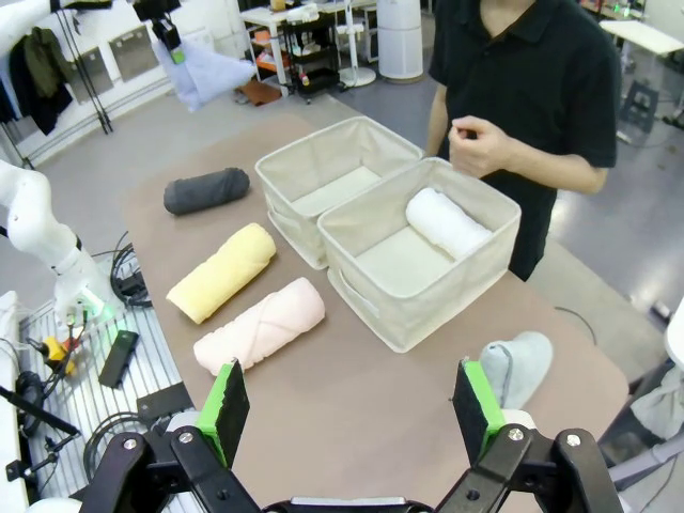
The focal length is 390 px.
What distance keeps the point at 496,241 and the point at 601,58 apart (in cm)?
35.9

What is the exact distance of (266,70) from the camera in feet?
10.803

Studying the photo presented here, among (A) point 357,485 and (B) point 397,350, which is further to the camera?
(B) point 397,350

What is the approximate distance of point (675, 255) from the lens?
1684 millimetres

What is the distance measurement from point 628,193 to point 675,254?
53.2cm

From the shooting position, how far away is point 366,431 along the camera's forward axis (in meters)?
0.534

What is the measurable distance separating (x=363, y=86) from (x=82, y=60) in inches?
113.35

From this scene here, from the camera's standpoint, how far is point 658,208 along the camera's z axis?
192.0 cm

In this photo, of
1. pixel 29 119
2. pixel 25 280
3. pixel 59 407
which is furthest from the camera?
pixel 29 119

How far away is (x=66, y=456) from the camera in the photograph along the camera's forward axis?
0.660 m

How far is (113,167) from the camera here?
2.809 meters

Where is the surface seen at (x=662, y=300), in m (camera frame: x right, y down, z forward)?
(1.678, 0.180, 1.539)

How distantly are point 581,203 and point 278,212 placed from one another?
6.646ft

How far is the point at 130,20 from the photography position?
2994 millimetres

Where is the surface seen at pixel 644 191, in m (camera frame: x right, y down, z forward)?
(2.043, -0.503, 2.022)

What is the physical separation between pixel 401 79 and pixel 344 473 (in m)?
3.278

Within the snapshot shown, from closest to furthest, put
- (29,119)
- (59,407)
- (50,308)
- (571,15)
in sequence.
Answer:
1. (571,15)
2. (59,407)
3. (50,308)
4. (29,119)

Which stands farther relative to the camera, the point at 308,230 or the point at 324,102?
the point at 324,102

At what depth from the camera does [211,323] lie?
0.686m

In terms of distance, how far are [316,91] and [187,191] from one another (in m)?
2.534

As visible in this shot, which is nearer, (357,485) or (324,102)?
(357,485)

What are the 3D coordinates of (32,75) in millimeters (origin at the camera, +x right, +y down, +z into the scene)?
(-2912, -1799, 2484)

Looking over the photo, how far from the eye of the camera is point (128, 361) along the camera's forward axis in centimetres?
81.3
